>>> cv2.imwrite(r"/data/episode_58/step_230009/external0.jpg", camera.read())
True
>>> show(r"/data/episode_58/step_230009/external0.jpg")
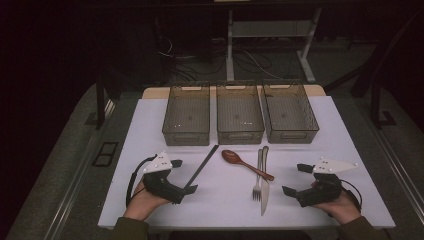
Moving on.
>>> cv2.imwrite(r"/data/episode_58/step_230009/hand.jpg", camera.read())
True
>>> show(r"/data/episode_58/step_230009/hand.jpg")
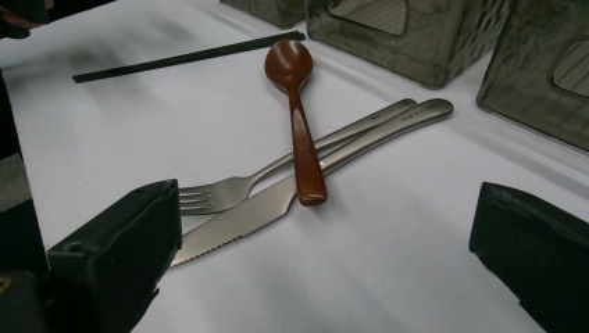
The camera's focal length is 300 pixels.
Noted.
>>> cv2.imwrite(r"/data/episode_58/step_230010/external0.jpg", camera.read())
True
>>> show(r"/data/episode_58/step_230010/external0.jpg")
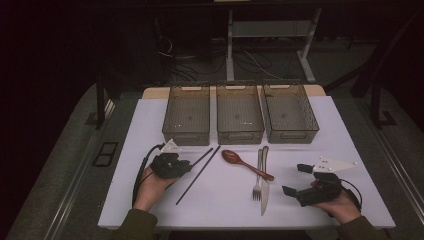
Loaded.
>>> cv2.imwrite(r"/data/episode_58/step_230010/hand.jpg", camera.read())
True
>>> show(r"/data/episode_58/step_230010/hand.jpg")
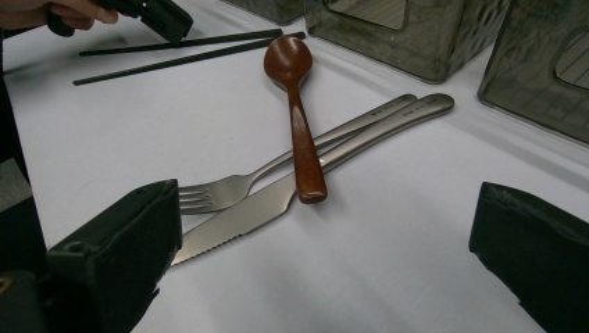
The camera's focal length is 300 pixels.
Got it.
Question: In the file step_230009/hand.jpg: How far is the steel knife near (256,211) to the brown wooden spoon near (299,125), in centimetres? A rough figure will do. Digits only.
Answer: 6

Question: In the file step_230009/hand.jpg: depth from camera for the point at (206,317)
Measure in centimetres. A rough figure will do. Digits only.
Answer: 14

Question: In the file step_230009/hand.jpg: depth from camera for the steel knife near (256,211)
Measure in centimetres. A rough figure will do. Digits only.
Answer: 17

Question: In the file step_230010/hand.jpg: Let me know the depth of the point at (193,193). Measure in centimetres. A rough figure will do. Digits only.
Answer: 19

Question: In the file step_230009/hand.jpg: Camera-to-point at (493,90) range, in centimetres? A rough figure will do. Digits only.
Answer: 19

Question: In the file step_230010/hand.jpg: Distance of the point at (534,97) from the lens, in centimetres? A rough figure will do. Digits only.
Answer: 18

